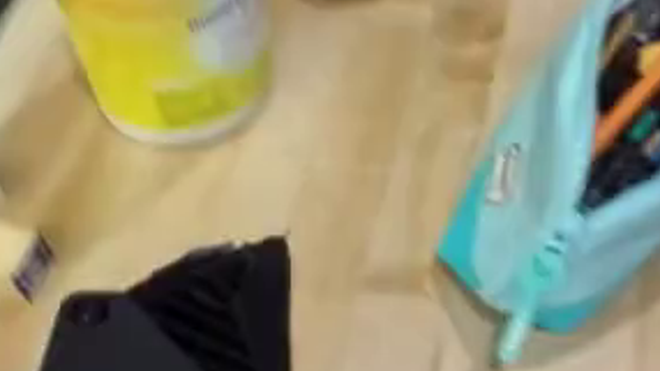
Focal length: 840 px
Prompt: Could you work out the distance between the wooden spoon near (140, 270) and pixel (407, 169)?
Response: I don't see any wooden spoon in this image.

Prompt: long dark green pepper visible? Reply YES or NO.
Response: NO.

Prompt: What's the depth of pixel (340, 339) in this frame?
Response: 41.8 cm.

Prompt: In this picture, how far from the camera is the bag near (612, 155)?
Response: 42.8 cm.

